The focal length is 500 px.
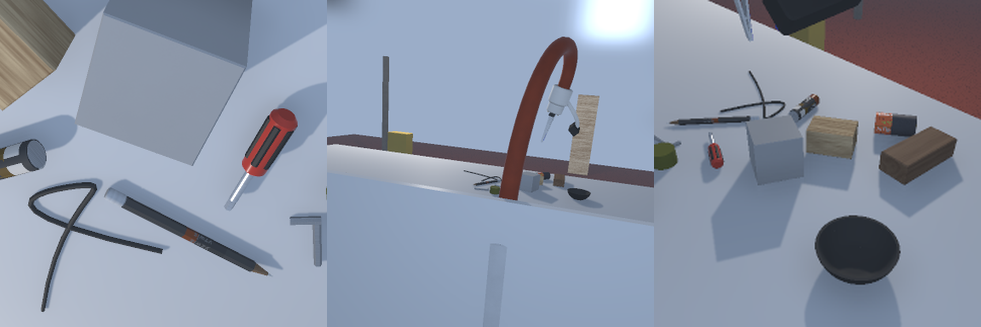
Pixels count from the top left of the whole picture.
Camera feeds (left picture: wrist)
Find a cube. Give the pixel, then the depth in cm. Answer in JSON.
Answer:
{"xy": [165, 60], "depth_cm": 20.6}

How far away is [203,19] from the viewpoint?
0.217m

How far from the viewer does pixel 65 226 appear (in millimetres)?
388

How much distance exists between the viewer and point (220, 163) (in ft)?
1.058

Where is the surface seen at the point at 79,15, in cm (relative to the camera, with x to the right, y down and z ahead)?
(-4.5, -7.9, 26.7)

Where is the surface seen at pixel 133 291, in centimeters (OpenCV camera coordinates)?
(-2.8, 11.6, 44.4)

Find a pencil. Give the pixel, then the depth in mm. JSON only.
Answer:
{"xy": [182, 231], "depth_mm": 363}

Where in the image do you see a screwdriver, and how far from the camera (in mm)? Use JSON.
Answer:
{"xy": [264, 149], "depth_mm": 286}

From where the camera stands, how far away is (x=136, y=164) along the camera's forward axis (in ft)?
1.099

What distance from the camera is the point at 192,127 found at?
228 millimetres

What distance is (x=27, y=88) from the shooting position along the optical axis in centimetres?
25.8

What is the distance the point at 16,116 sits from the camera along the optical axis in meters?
0.323

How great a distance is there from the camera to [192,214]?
0.360 meters
